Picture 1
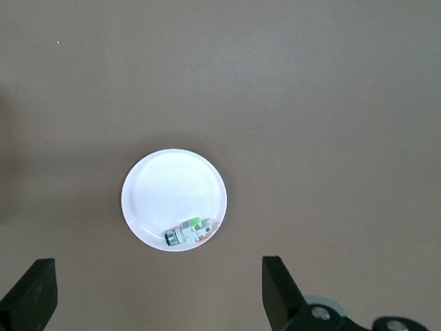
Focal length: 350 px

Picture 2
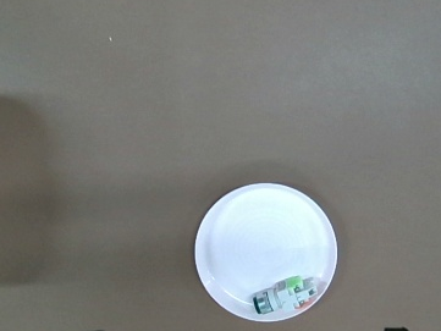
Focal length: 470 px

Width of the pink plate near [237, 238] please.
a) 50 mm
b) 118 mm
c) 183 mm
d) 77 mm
c
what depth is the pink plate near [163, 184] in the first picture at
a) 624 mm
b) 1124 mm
a
